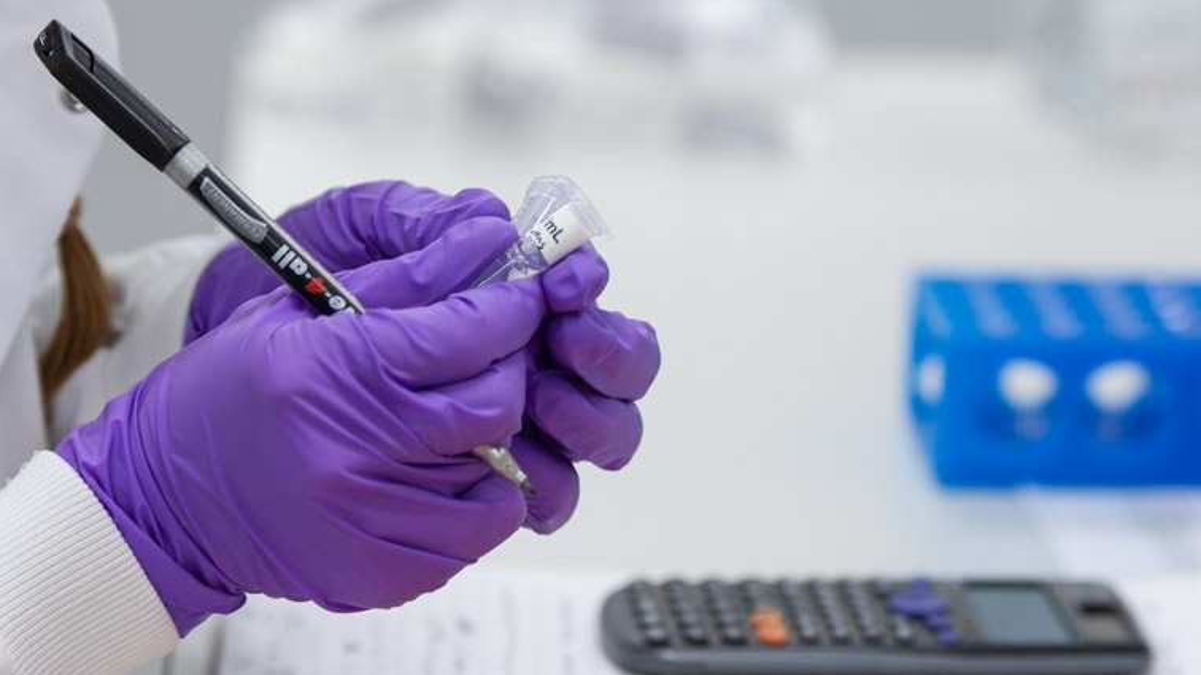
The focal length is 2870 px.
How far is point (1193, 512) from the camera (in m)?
0.910
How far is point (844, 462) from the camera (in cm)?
92.7
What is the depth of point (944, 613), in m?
0.764
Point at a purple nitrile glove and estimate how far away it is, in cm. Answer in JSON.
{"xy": [326, 442], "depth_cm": 63.0}
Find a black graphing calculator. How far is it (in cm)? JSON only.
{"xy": [872, 629], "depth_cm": 75.2}
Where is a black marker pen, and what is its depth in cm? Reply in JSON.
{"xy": [208, 189], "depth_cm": 65.8}
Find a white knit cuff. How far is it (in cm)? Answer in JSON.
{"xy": [51, 591], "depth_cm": 63.4}
